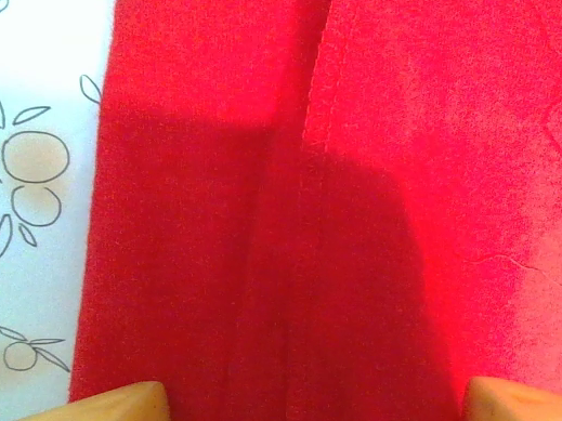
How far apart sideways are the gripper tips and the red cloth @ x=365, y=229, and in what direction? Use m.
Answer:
right by 0.011
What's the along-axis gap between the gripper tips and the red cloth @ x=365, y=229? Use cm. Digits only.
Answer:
1.6
